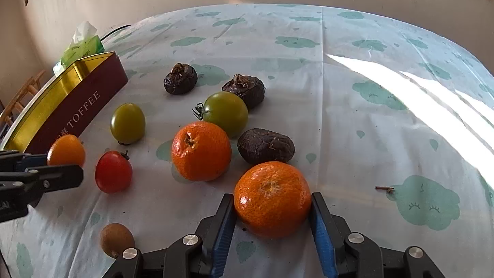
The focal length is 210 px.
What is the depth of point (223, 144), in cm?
12.7
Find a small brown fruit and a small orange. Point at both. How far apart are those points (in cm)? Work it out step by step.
Small brown fruit: at (249, 88), depth: about 17.1 cm
Small orange: at (271, 193), depth: about 9.9 cm
Offset in the image plane: about 7.3 cm
Depth offset = 17.1 - 9.9 = 7.2 cm
Distance = sqrt(offset in the image plane^2 + depth offset^2) = sqrt(7.3^2 + 7.2^2) = 10.3 cm
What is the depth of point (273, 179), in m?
0.103
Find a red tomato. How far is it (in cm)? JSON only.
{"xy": [112, 170], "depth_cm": 12.0}
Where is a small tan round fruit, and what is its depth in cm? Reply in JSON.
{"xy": [116, 238], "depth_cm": 9.3}
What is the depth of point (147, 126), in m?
0.180
